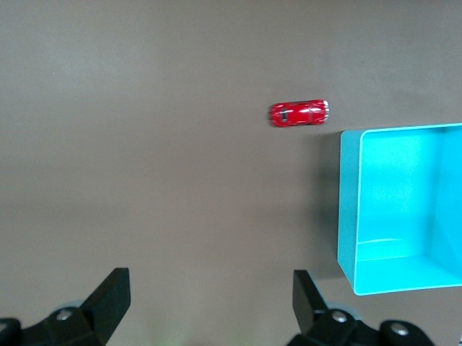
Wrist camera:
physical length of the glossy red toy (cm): 11.4
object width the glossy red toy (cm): 4.6
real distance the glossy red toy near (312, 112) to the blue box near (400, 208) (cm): 30.0
